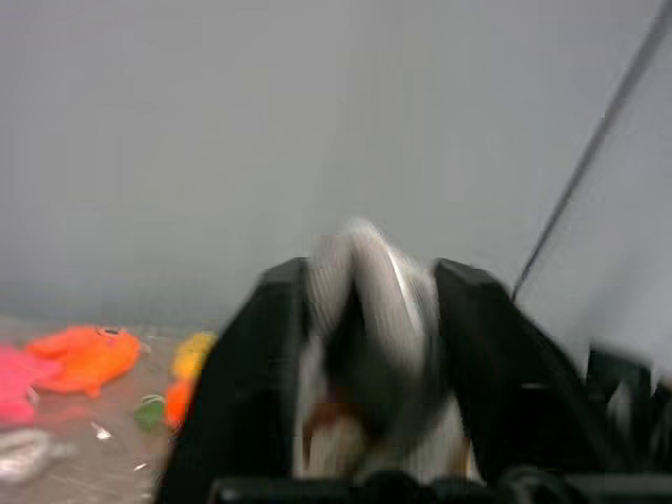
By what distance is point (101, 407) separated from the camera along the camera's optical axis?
381 millimetres

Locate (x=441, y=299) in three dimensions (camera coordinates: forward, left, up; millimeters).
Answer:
(89, -24, -10)

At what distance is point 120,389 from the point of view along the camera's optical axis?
0.415m

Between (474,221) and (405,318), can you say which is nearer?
(405,318)

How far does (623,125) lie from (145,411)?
38.09 inches

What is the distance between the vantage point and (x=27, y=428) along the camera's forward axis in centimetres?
31.6

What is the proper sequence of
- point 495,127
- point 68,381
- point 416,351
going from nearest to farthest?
1. point 416,351
2. point 68,381
3. point 495,127

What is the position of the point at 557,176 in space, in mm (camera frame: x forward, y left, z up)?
(887, -491, 164)

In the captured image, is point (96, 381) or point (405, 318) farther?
point (96, 381)

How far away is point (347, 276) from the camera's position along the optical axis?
3.68 inches

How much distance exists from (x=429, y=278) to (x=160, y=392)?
1.350 feet

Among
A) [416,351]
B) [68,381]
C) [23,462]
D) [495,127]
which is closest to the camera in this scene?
[416,351]

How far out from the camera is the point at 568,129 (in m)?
0.843

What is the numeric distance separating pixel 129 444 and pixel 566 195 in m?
0.900

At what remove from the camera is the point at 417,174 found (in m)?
0.833

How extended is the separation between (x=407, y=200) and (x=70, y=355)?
0.646 meters

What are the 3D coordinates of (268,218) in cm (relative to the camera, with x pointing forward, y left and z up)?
(77.3, 11.9, 6.2)

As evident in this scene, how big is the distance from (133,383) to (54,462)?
0.393 ft

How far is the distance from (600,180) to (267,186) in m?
0.690

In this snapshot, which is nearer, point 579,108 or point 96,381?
point 96,381

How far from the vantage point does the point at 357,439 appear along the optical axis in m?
0.094

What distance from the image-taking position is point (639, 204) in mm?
874

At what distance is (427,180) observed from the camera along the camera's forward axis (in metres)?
0.843
